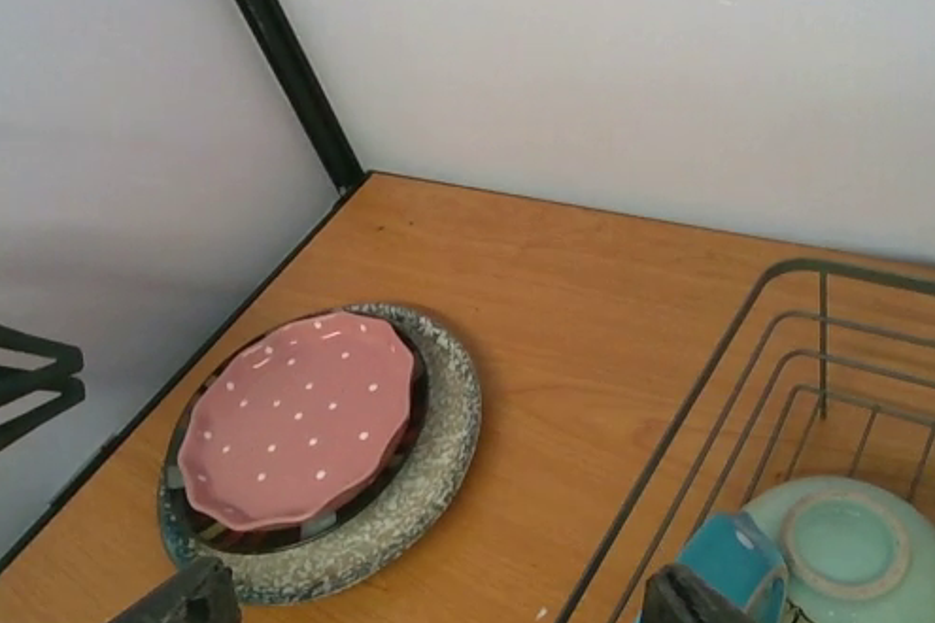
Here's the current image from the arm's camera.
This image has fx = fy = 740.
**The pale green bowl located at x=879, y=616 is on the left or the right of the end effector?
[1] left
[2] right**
2

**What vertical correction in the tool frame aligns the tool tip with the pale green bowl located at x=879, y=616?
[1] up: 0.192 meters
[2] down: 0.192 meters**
2

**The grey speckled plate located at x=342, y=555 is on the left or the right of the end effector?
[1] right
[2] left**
2

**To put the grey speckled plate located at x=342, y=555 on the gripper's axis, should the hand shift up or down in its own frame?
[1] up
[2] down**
2

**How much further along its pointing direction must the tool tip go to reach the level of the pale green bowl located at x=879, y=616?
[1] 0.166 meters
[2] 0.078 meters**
1

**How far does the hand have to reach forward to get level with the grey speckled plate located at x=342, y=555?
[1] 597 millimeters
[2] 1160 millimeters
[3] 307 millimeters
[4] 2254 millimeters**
3

